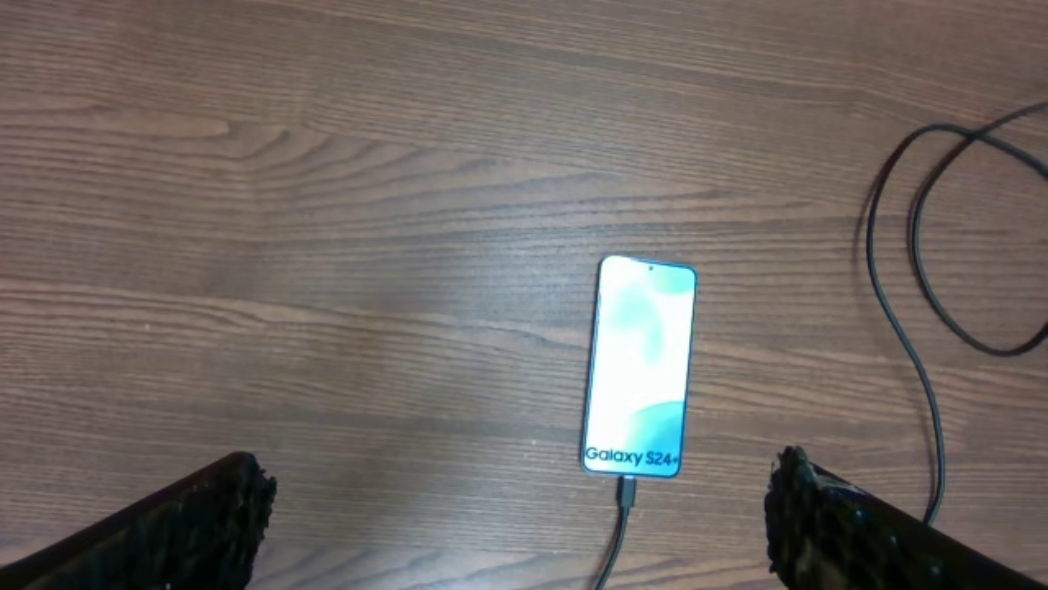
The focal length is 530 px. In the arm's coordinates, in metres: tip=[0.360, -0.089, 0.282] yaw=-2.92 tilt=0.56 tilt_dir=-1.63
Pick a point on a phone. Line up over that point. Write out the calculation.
Phone: pixel (645, 287)
Spot straight below the gripper: (453, 375)
Gap right in the image ≈ 0.142 m
Gap up in the image ≈ 0.066 m
Image right, in the arm's axes = (cos(yaw), sin(yaw)) = (cos(-2.92), sin(-2.92)) = (-0.976, -0.220)
Image up, in the arm's axes = (-sin(yaw), cos(yaw)) = (0.220, -0.976)
Move = gap right × image right + gap up × image up = 0.142 × (-0.976, -0.220) + 0.066 × (0.220, -0.976) = (-0.124, -0.096) m
Goal = tip + move = (0.360, -0.089) + (-0.124, -0.096) = (0.236, -0.185) m
Distance to move = √((-0.124)² + (-0.096)²) = 0.157 m
Lined up to begin with (within 0.02 m)? 0.157 ≥ 0.02, so no
